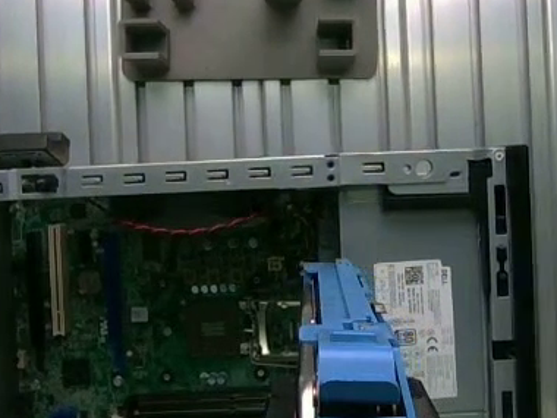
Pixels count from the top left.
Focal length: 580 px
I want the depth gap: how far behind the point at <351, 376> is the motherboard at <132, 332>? 13.7 in.
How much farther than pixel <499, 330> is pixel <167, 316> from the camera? 6.2 in.
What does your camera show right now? I see an open desktop computer case with a green circuit board, a twisted red wire, a bright blue plastic part and a grey metal box with a white label, all on a ribbed metallic surface.
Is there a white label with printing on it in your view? Yes, there is.
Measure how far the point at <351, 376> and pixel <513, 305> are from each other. 8.5 in.
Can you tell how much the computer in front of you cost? I can't tell its price from a photo.
